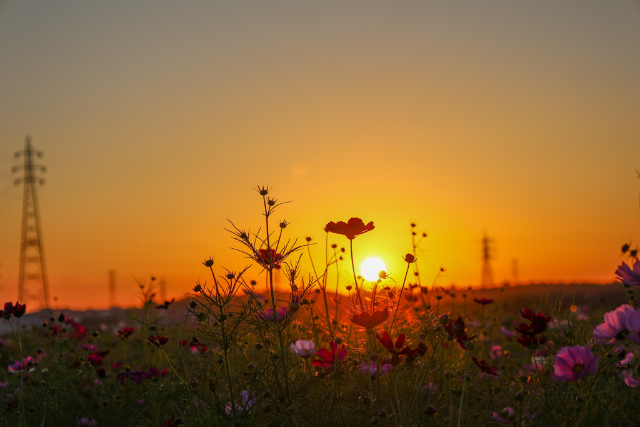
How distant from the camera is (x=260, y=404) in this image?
6.89ft

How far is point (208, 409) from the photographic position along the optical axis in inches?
80.3

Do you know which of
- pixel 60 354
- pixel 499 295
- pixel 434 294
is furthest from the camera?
pixel 499 295

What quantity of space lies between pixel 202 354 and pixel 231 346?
1.34 m

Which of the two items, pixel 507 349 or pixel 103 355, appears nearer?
pixel 103 355

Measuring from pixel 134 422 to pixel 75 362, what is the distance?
1090mm

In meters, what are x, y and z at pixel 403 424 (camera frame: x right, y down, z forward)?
(0.29, 0.74, 1.65)

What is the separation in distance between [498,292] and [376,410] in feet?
23.0

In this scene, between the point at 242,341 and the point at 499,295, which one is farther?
the point at 499,295

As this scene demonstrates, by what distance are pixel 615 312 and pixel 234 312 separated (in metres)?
1.55

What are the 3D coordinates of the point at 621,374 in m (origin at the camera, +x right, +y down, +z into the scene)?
(1.84, 0.98, 2.88)

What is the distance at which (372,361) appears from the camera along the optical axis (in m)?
2.23

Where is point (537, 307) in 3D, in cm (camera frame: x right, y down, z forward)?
(179, 77, 388)

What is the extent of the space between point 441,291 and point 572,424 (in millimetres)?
1226

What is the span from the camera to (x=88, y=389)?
3.44 meters

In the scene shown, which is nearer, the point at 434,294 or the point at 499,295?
the point at 434,294

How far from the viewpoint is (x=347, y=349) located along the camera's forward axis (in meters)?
2.38

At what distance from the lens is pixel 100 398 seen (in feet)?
10.1

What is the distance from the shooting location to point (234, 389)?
2.21 metres

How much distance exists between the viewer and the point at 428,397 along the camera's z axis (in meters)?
2.32

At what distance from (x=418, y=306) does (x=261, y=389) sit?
149 cm

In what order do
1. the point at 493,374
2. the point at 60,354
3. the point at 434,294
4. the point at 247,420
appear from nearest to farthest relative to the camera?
1. the point at 247,420
2. the point at 493,374
3. the point at 434,294
4. the point at 60,354

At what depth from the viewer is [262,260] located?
209cm
